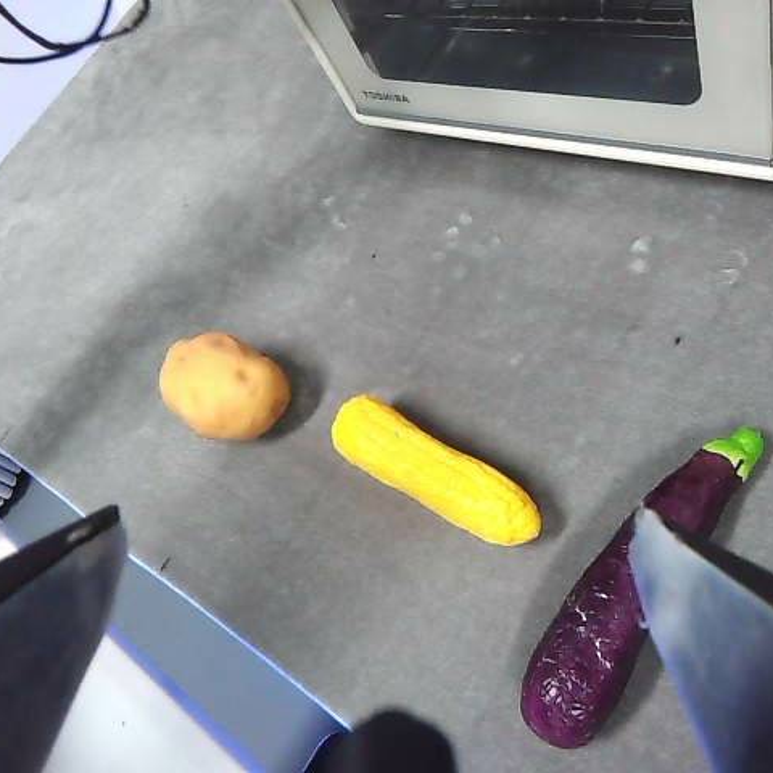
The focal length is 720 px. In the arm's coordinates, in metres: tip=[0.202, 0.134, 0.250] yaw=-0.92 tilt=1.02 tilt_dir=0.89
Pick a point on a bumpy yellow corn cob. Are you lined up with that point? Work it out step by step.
Bumpy yellow corn cob: at (462, 490)
Where the gripper would land, going straight down: (562, 722)
Offset right in the picture ≈ -0.033 m
Offset up in the picture ≈ 0.105 m
Picture right, in the arm's axes = (cos(yaw), sin(yaw)) = (cos(-0.92), sin(-0.92)) = (0.606, -0.796)
Picture up, in the arm's axes = (-sin(yaw), cos(yaw)) = (0.796, 0.606)
Move = offset right * picture right + offset up * picture up = -0.033 * (0.606, -0.796) + 0.105 * (0.796, 0.606) = (0.064, 0.090) m
New position = tip + move = (0.202, 0.134) + (0.064, 0.090) = (0.266, 0.224) m
Distance to move = sqrt(0.064^2 + 0.090^2) = 0.110 m
Lined up (within 0.02 m)? 0.110 >= 0.02, so no
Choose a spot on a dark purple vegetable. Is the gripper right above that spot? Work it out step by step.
Dark purple vegetable: at (585, 656)
Where the gripper would land, going straight down: (562, 722)
Offset right in the picture ≈ 0.014 m
Offset up in the picture ≈ 0.023 m
Picture right, in the arm's axes = (cos(yaw), sin(yaw)) = (cos(-0.92), sin(-0.92)) = (0.606, -0.796)
Picture up, in the arm's axes = (-sin(yaw), cos(yaw)) = (0.796, 0.606)
Move = offset right * picture right + offset up * picture up = 0.014 * (0.606, -0.796) + 0.023 * (0.796, 0.606) = (0.027, 0.003) m
New position = tip + move = (0.202, 0.134) + (0.027, 0.003) = (0.229, 0.137) m
Distance to move = sqrt(0.027^2 + 0.003^2) = 0.027 m
Lined up (within 0.02 m)? 0.027 >= 0.02, so no
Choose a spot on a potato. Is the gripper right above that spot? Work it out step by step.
Potato: at (224, 387)
Where the gripper would land, going straight down: (562, 722)
Offset right in the picture ≈ -0.170 m
Offset up in the picture ≈ 0.189 m
Picture right, in the arm's axes = (cos(yaw), sin(yaw)) = (cos(-0.92), sin(-0.92)) = (0.606, -0.796)
Picture up, in the arm's axes = (-sin(yaw), cos(yaw)) = (0.796, 0.606)
Move = offset right * picture right + offset up * picture up = -0.170 * (0.606, -0.796) + 0.189 * (0.796, 0.606) = (0.047, 0.250) m
New position = tip + move = (0.202, 0.134) + (0.047, 0.250) = (0.249, 0.384) m
Distance to move = sqrt(0.047^2 + 0.250^2) = 0.254 m
Lined up (within 0.02 m)? 0.254 >= 0.02, so no
